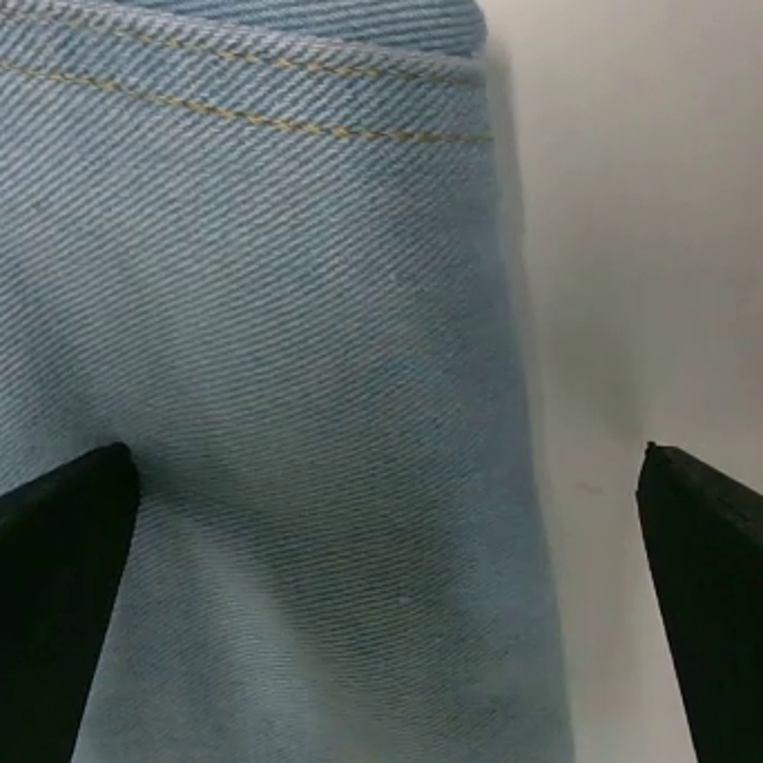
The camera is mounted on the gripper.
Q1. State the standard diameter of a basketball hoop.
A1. 18 inches (about 46 cm)

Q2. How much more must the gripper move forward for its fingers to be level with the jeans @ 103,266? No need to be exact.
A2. 1 cm

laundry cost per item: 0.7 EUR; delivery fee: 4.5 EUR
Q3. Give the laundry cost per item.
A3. 0.7 EUR

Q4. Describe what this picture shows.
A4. Light blue denim with yellowish stitching lies on a pale surface, with two black gripper fingers reaching in from the lower left and right.

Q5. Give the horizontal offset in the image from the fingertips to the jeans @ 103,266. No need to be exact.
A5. 4 cm left

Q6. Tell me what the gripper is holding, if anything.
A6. nothing clearly held

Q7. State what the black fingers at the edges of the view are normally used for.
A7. gripping and picking up objects

